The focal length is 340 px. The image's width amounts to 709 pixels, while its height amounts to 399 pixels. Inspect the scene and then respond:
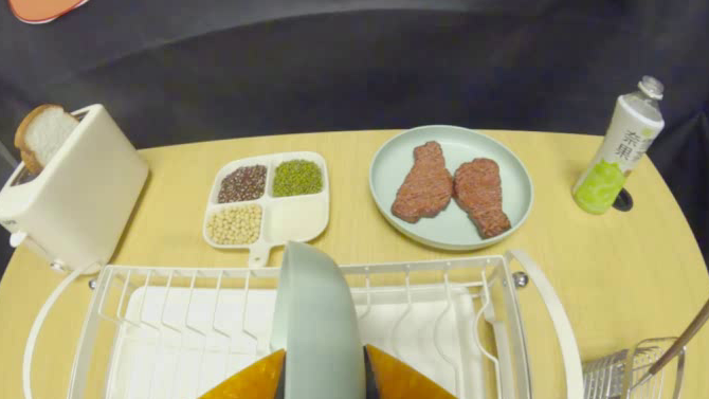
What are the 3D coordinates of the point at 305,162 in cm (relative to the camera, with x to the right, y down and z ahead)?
(-6.9, -6.1, 48.2)

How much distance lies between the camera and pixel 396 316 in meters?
0.315

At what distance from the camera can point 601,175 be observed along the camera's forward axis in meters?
0.336

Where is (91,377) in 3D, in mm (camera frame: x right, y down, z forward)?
(-316, 246, 261)

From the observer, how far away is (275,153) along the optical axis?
49.9cm

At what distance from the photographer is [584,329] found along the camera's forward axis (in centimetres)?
27.7

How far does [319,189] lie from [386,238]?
0.115 meters

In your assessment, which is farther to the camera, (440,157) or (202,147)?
(202,147)

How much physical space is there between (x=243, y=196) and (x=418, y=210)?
0.741 feet

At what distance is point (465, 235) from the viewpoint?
14.96 inches

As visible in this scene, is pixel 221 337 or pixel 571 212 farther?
pixel 571 212

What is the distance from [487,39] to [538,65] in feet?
0.390

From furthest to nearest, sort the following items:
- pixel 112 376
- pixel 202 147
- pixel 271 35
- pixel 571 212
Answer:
pixel 202 147, pixel 271 35, pixel 571 212, pixel 112 376

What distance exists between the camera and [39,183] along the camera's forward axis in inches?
10.09

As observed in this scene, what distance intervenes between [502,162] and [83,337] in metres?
0.563

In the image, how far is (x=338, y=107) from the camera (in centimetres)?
59.6

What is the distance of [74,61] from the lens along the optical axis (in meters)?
0.417

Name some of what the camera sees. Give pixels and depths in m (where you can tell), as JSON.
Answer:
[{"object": "white toaster", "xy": [73, 189], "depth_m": 0.302}, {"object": "spoon", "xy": [688, 333]}, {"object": "wooden table", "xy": [592, 264], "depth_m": 0.334}, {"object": "white wire dish rack", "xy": [147, 339]}, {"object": "bottle", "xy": [618, 147]}, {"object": "pale green plate", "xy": [316, 359]}]
